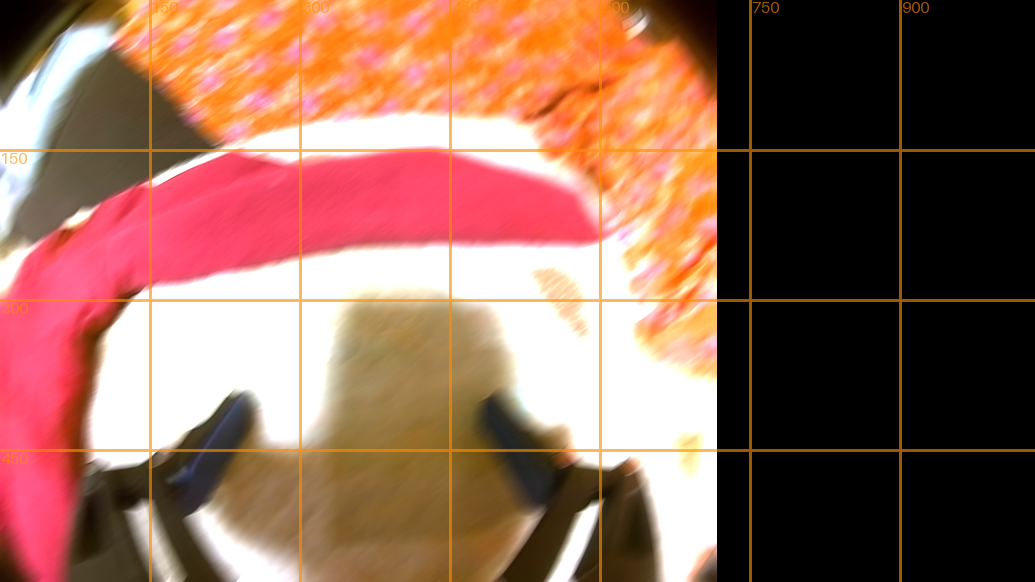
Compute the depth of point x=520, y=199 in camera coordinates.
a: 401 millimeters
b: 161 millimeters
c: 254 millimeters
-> b
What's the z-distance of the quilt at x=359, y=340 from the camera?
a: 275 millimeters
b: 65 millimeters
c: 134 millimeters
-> c
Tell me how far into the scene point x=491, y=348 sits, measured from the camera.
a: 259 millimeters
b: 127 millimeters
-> b
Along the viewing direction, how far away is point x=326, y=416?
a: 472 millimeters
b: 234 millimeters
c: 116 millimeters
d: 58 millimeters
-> c
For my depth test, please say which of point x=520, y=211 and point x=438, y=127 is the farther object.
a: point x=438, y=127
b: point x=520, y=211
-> a
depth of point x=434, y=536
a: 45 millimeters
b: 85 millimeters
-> b
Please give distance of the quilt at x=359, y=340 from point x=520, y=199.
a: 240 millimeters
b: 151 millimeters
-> b
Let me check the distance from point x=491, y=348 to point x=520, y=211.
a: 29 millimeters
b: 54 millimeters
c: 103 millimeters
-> c
